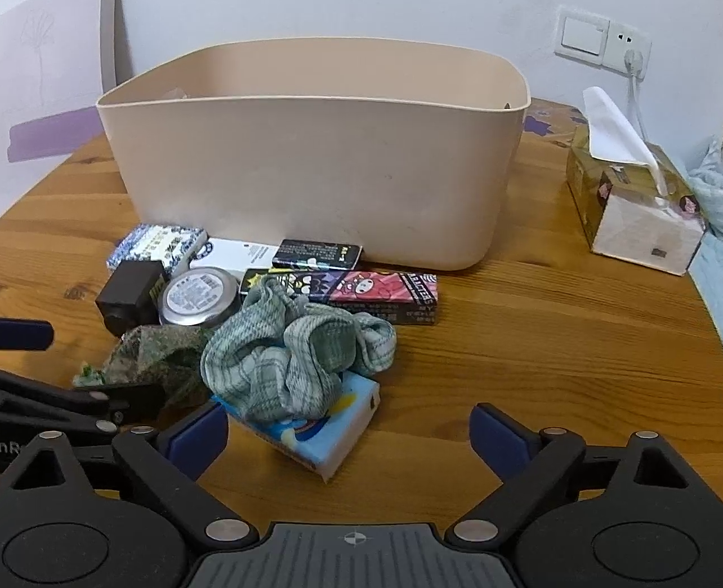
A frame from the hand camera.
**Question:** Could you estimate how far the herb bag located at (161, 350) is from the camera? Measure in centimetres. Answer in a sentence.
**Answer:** Seen from the camera, the herb bag located at (161, 350) lies at a depth of 19 cm.

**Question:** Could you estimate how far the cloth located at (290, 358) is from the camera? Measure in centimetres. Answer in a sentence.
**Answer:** Seen from the camera, the cloth located at (290, 358) lies at a depth of 17 cm.

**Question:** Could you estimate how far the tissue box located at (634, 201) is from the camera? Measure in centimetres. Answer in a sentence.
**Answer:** Seen from the camera, the tissue box located at (634, 201) lies at a depth of 26 cm.

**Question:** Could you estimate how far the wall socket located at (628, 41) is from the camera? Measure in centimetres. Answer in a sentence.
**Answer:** Seen from the camera, the wall socket located at (628, 41) lies at a depth of 50 cm.

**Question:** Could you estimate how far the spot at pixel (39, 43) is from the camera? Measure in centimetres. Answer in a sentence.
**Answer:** Seen from the camera, the spot at pixel (39, 43) lies at a depth of 56 cm.

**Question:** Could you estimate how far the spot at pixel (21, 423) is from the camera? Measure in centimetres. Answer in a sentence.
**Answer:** Seen from the camera, the spot at pixel (21, 423) lies at a depth of 9 cm.

